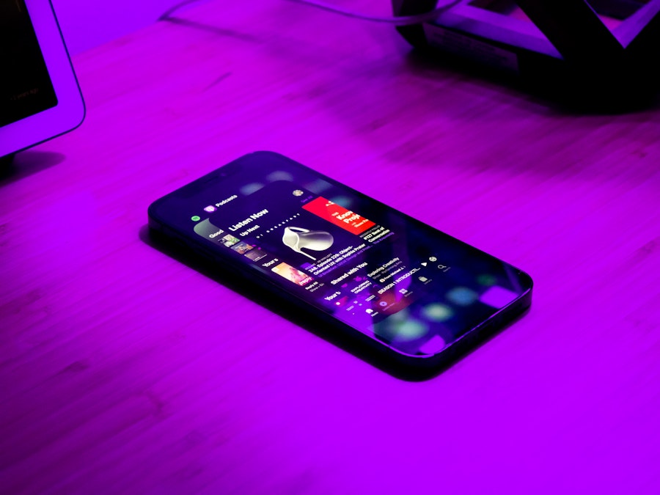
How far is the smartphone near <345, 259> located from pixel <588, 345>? 10.1 cm
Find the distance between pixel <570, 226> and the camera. 55.6 cm
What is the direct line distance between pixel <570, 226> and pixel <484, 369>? 9.3 cm
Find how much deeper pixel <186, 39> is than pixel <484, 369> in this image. 23.7 cm
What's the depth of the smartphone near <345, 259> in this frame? 53.4 cm
